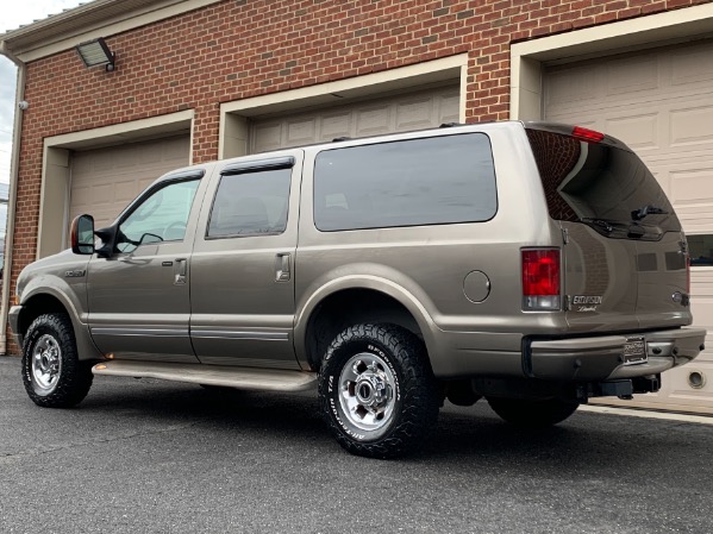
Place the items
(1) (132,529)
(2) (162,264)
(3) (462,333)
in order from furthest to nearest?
(2) (162,264), (3) (462,333), (1) (132,529)

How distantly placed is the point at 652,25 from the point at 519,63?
1.26 metres

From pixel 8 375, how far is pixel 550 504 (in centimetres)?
735

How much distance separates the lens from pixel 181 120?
10.4 metres

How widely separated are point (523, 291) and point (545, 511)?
3.61ft

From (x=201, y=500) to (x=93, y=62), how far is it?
30.5 ft

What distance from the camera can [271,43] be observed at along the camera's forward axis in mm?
9532

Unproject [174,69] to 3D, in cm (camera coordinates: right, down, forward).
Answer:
(-246, -267, 1057)

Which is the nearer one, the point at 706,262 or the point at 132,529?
the point at 132,529

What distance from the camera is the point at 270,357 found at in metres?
5.21

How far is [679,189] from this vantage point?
6.85m

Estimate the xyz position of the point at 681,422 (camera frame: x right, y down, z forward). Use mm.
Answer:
(2598, 1247, 6252)

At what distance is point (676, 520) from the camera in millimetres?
3452

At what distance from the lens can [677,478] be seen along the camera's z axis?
425cm

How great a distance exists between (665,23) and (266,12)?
4920mm

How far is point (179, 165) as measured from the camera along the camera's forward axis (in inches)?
432

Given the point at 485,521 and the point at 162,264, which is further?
the point at 162,264

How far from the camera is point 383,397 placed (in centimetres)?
457

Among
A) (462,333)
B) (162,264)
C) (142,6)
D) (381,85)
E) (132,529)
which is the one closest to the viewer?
(132,529)

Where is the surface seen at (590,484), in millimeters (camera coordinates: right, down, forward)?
(1220, 1134, 4069)

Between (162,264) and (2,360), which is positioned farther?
(2,360)

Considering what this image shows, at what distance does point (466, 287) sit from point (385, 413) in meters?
0.90

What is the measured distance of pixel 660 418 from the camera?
21.2 feet
